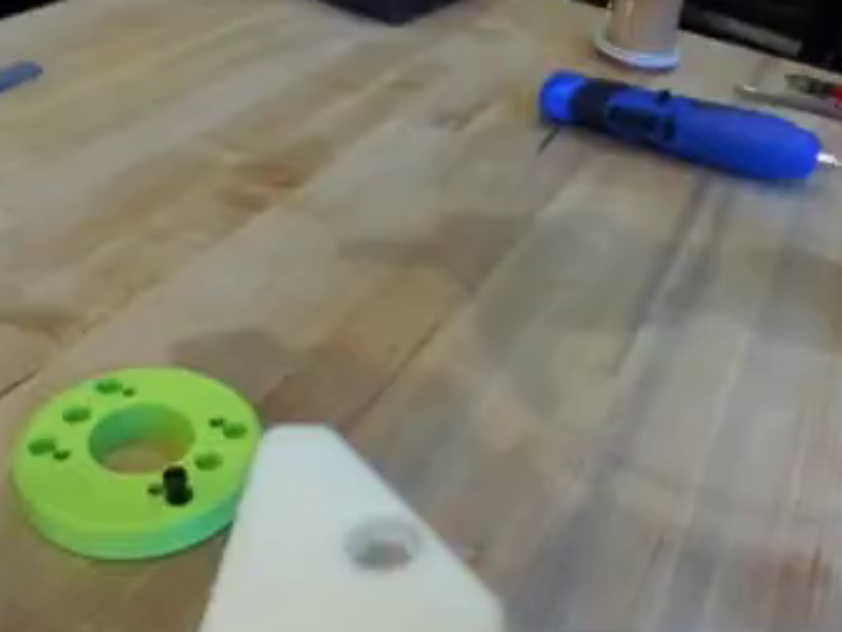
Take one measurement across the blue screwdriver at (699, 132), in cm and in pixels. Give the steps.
Real size ≈ 23.6 cm
Endpoints: (539, 96), (840, 164)
Size in the image = √((840 − 539)² + (164 − 96)²) = 309 px
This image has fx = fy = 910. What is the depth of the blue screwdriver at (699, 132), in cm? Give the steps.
Depth = focal length × real size / size in the image = 910 × 23.6 / 309 = 69.5 cm
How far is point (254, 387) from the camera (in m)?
0.410
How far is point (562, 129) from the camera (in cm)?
68.9
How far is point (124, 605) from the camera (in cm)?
31.3
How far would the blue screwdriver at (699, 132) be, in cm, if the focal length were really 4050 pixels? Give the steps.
Depth = focal length × real size / size in the image = 4050 × 23.6 / 309 = 309.3 cm
